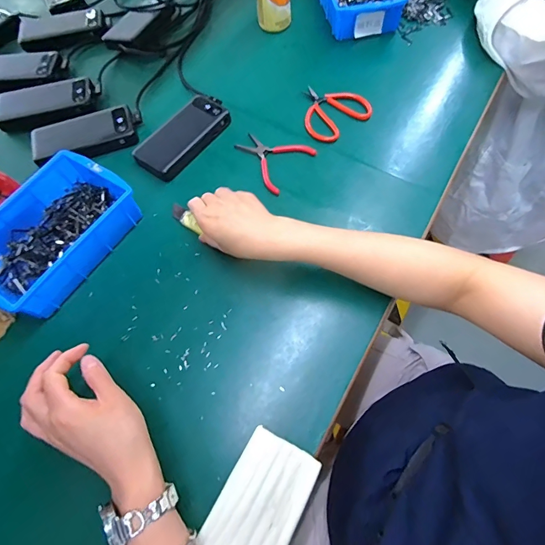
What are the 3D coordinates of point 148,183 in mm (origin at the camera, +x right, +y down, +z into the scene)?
(-186, -138, 558)

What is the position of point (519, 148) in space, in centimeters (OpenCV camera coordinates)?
(53.9, -27.0, 75.0)

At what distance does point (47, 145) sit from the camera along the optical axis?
57.3 centimetres

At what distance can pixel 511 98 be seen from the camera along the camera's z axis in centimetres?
69.5

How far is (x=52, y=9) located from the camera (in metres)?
0.735

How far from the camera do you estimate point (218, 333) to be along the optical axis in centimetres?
46.5

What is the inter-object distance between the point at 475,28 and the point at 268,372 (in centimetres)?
72.7

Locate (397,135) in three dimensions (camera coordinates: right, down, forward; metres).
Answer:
(0.206, -0.227, 0.576)

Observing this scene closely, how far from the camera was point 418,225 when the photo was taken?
0.509 meters

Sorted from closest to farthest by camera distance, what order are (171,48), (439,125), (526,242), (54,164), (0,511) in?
(0,511)
(54,164)
(439,125)
(171,48)
(526,242)

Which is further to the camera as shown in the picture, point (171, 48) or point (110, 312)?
point (171, 48)

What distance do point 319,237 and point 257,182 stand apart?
17.8 centimetres

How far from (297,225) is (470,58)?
52.2 centimetres

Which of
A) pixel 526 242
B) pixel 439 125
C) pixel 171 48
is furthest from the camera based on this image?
pixel 526 242

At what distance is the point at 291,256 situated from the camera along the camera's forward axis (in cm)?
41.5

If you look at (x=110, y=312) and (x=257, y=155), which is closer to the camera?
(x=110, y=312)

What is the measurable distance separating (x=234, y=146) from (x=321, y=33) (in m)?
0.330

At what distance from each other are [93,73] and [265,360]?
23.70 inches

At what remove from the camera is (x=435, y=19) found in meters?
0.670

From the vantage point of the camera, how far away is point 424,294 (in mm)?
395

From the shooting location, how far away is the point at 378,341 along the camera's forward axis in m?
0.613

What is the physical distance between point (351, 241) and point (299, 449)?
8.91 inches

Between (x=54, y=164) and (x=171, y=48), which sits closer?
(x=54, y=164)
